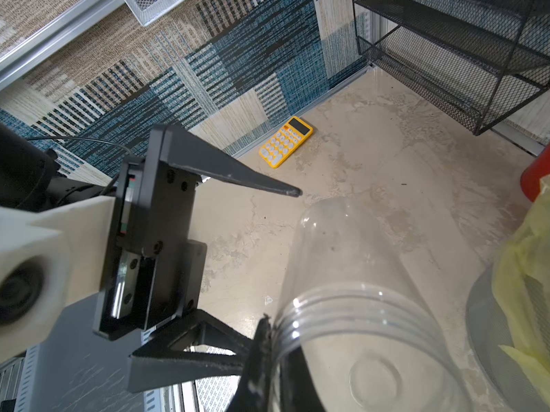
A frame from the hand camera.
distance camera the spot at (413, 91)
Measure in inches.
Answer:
21.7 in
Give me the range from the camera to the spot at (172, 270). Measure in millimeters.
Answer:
165 mm
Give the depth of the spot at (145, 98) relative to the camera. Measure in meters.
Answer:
0.548 m
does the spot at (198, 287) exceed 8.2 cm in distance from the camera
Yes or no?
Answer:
Yes
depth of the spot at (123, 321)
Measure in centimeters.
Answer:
14.1 cm
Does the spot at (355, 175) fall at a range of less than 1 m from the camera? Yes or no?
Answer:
Yes
